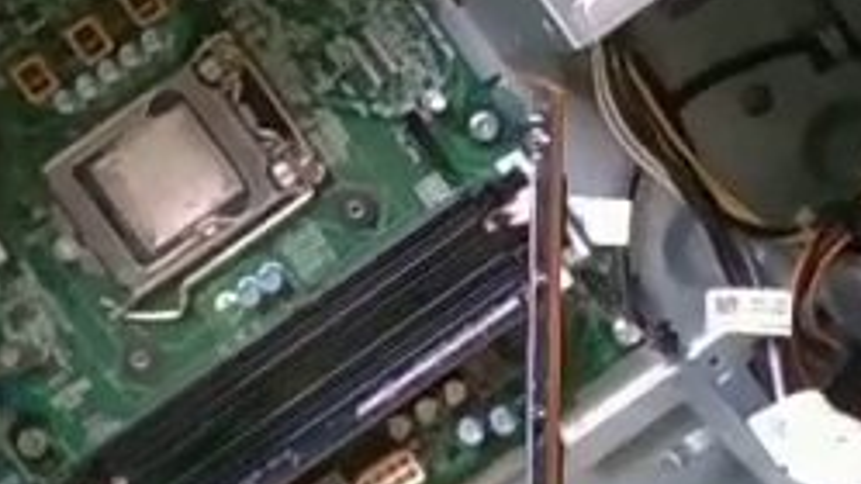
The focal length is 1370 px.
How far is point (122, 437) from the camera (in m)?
0.38
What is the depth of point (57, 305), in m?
0.39
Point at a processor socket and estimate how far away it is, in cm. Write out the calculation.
Position in the image: (205, 160)
Opposite edges: (87, 249), (280, 104)
Apparent size = √((280 − 87)² + (249 − 104)²) = 241 px
Physical size ≈ 6.8 cm
Distance = focal length × physical size / apparent size = 1370 × 6.8 / 241 = 38.7 cm
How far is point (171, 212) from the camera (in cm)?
38.2
